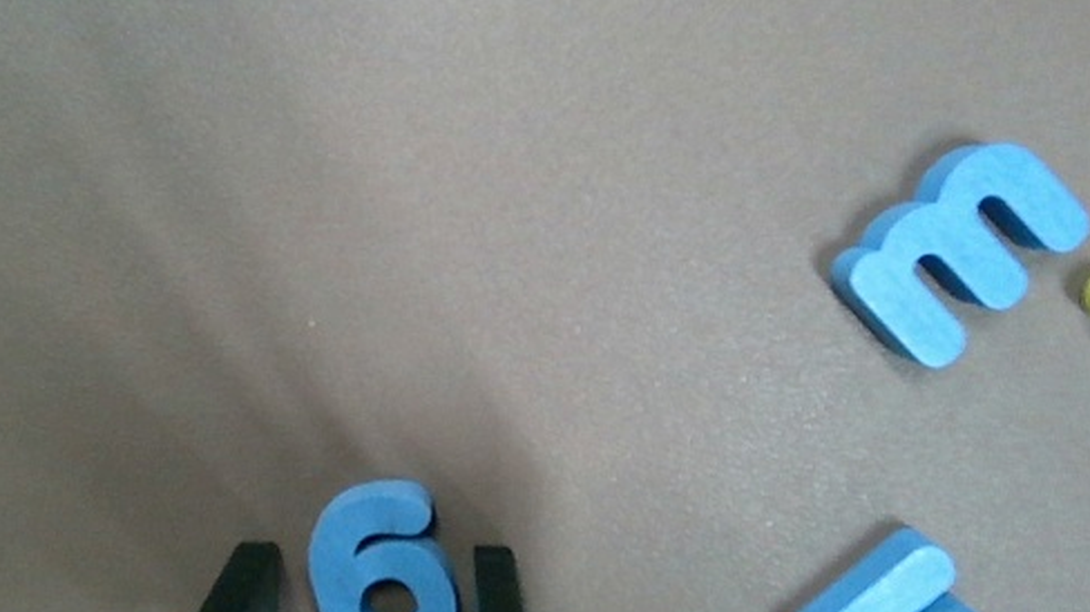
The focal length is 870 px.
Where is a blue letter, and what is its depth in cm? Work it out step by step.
Pixel: (367, 543)
Endpoints: (315, 597), (447, 562)
Span in pixels = sqrt((447 - 315)^2 + (597 - 562)^2) = 137 px
True span ≈ 2.4 cm
Depth = focal length * true span / span in pixels = 870 * 2.4 / 137 = 15.2 cm
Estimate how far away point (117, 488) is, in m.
0.155
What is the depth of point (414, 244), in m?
0.150
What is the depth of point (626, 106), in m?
0.148
